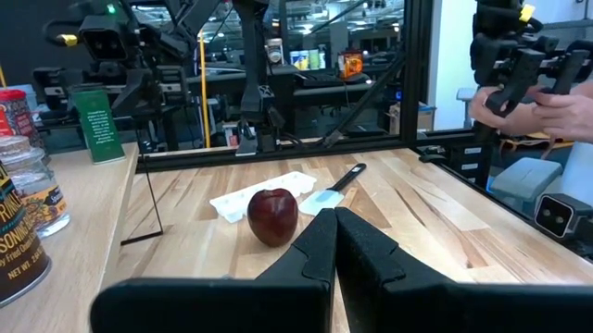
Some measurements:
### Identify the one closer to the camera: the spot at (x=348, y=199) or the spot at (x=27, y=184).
The spot at (x=27, y=184) is closer.

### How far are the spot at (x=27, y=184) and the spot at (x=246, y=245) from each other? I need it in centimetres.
30.4 cm or so.

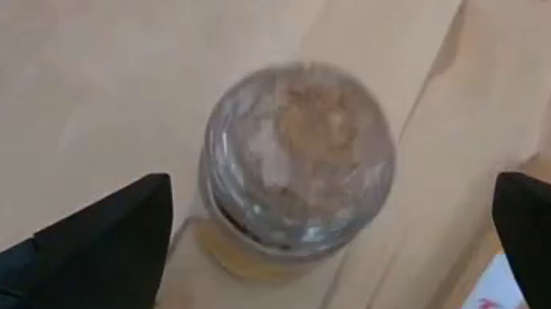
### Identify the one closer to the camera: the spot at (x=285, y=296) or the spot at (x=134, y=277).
The spot at (x=134, y=277) is closer.

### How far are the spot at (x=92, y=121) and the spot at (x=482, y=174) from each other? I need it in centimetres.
14.2 cm or so.

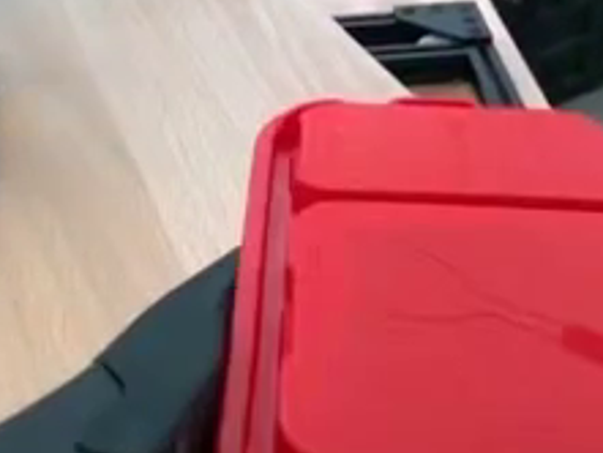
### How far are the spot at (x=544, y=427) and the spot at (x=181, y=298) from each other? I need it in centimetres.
3.8 cm or so.

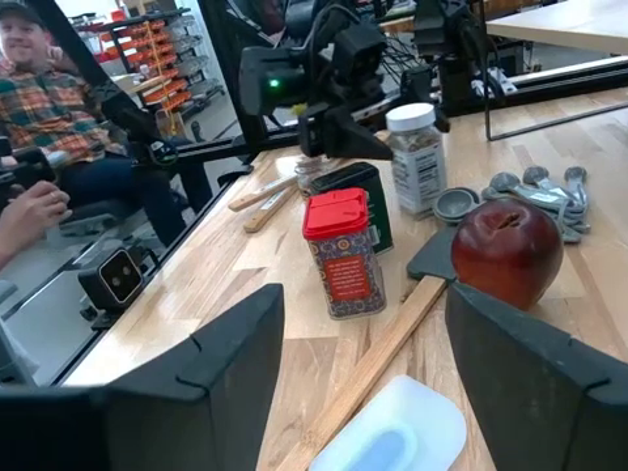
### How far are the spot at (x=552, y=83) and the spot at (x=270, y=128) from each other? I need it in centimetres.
49.6 cm or so.

